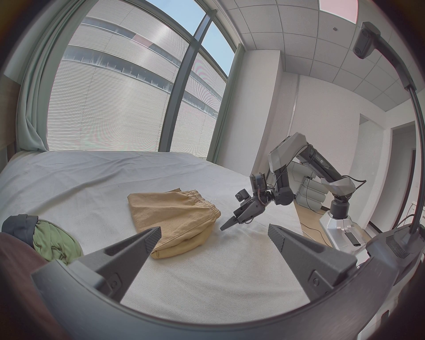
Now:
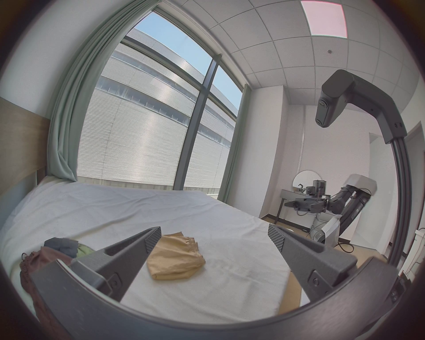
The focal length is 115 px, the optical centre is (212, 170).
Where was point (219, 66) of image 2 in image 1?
[212, 22]
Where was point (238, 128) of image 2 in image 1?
[228, 90]
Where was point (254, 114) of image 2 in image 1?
[247, 76]
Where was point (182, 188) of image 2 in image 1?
[169, 151]
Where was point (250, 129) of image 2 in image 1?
[242, 90]
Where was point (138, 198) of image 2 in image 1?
[120, 158]
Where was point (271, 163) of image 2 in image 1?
[263, 127]
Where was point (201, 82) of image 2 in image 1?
[192, 34]
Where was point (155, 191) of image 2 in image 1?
[138, 152]
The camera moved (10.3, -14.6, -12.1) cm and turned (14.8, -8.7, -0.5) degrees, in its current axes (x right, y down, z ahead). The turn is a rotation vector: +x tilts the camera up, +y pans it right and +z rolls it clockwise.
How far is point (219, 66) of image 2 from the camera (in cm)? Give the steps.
In image 1: (212, 22)
Lens distortion: too large to triangulate
Depth by eye ≈ 183.0 cm
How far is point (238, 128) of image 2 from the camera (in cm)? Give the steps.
In image 1: (228, 90)
Lens distortion: too large to triangulate
Depth by eye ≈ 223.1 cm
